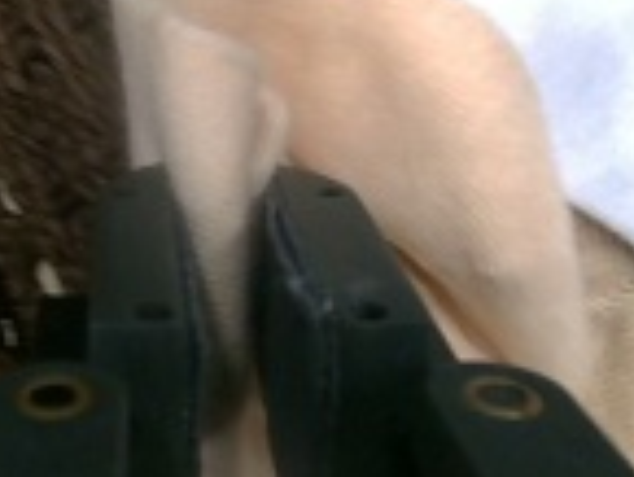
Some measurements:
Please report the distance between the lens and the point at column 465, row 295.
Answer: 12 centimetres
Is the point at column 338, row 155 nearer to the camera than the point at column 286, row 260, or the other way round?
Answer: The point at column 286, row 260
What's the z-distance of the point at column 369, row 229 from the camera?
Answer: 10 centimetres
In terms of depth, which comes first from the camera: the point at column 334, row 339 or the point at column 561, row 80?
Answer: The point at column 334, row 339
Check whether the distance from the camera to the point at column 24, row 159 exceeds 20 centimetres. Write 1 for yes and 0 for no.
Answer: 0
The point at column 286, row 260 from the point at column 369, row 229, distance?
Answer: 1 centimetre
